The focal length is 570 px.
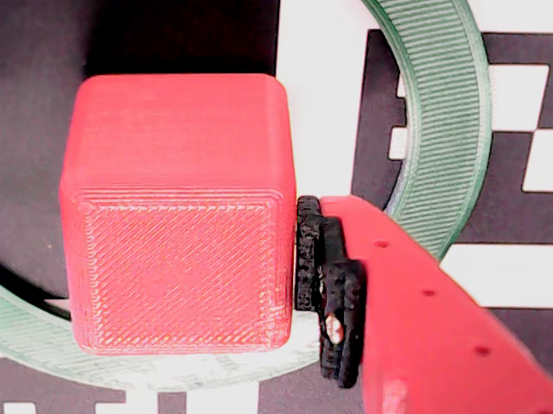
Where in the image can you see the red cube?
(177, 216)

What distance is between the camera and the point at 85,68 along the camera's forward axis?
0.238 feet
